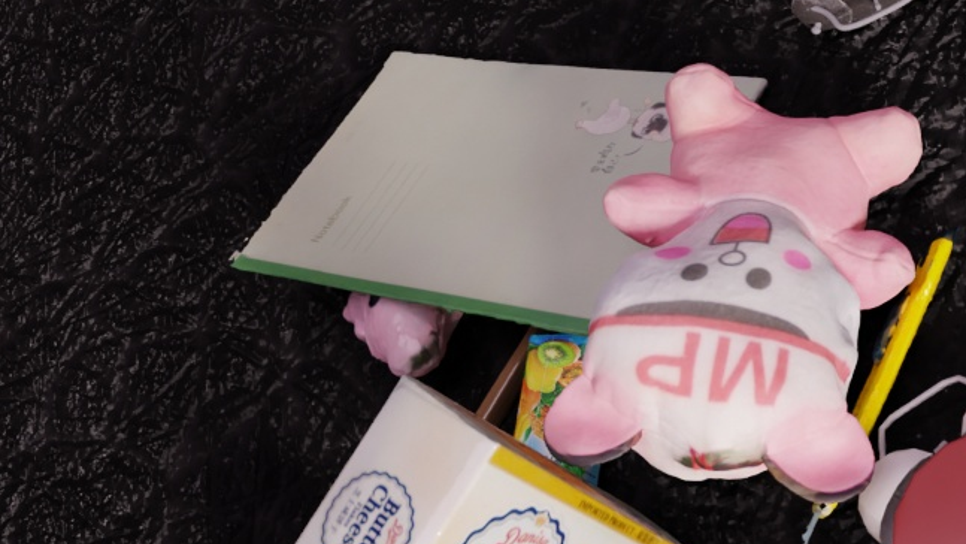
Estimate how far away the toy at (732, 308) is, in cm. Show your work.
Opposite edges: (752, 100), (674, 478)
True span ~ 17.1 cm
Apparent span = sqrt((752 - 674)**2 + (478 - 100)**2) = 386 px
Focal length ~ 1370 px
Distance = focal length * true span / apparent span = 1370 * 17.1 / 386 = 60.7 cm
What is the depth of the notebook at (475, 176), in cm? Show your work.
Opposite edges: (232, 264), (667, 75)
True span ~ 25.5 cm
Apparent span = sqrt((667 - 232)**2 + (264 - 75)**2) = 474 px
Distance = focal length * true span / apparent span = 1370 * 25.5 / 474 = 73.7 cm
